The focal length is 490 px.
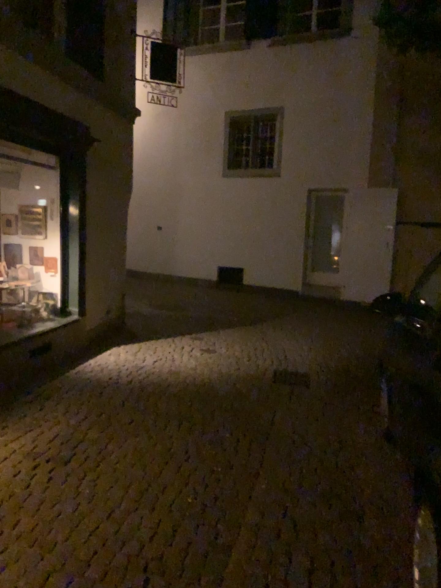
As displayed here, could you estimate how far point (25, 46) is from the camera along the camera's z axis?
4.18 metres

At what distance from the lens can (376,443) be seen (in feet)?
11.5

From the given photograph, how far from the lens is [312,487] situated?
9.52 ft

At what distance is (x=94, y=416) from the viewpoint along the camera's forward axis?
371cm

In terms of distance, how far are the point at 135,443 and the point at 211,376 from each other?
1678 mm

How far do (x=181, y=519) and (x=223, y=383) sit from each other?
2.25m

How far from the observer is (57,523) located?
7.90ft

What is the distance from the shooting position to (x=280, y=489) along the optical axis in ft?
9.43

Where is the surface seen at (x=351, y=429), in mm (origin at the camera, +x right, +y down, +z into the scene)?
(1008, 1085, 3758)

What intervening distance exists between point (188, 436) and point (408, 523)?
61.6 inches

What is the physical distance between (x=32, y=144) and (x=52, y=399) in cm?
220

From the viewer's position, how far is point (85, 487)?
2742mm

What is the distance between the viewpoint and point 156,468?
3.01 m

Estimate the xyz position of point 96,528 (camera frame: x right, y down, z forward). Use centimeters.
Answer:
(-60, 118, 240)

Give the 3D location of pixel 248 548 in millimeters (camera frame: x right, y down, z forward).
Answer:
(135, 1239, 2330)

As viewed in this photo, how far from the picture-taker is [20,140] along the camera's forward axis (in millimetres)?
4145

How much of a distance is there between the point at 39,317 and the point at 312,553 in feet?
11.7
